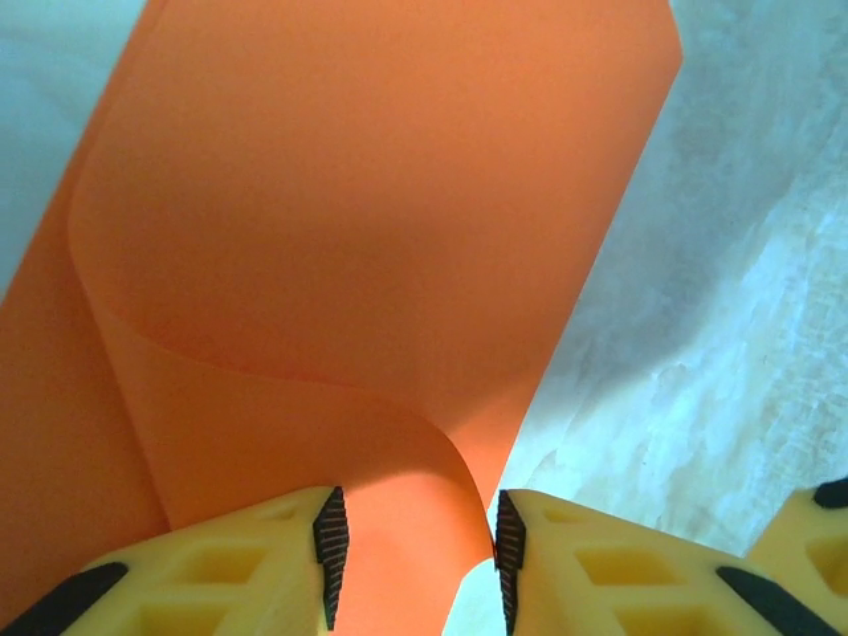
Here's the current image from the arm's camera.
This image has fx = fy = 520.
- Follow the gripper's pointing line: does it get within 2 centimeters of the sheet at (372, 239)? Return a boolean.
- False
